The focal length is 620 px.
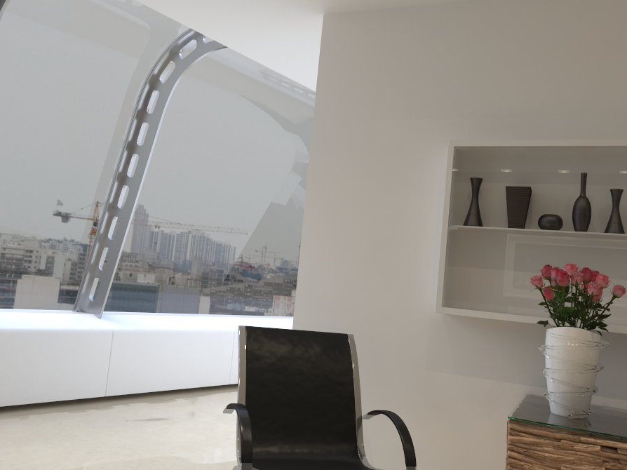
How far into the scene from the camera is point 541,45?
11.1 feet

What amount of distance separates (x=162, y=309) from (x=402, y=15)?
13.4 feet

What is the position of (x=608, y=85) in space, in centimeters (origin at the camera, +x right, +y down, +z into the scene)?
(152, -77, 322)

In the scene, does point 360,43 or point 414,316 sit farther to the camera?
point 360,43

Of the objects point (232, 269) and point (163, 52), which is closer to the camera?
point (163, 52)

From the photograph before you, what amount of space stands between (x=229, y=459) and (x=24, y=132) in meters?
2.94

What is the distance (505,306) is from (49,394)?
369 centimetres

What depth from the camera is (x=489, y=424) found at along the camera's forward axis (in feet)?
10.7

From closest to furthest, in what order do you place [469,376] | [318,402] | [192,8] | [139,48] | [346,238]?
[318,402] → [469,376] → [346,238] → [192,8] → [139,48]

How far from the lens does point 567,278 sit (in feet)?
8.67

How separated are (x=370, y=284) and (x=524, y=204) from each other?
966 millimetres

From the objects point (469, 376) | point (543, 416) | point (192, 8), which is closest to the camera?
point (543, 416)

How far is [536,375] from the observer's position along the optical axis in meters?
3.21

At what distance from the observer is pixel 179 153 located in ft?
19.8

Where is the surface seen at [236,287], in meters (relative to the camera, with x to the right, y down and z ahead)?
(-0.90, 0.62, 7.27)

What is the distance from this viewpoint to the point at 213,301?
7.05 metres

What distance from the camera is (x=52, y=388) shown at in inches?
196

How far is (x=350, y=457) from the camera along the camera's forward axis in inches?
117

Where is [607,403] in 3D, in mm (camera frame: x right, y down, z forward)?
(1429, 819, 3065)

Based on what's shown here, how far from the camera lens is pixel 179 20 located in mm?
4228

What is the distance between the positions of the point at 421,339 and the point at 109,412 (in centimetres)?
289

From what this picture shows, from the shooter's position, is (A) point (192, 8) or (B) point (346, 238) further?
(A) point (192, 8)

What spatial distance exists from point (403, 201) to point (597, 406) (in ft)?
4.70
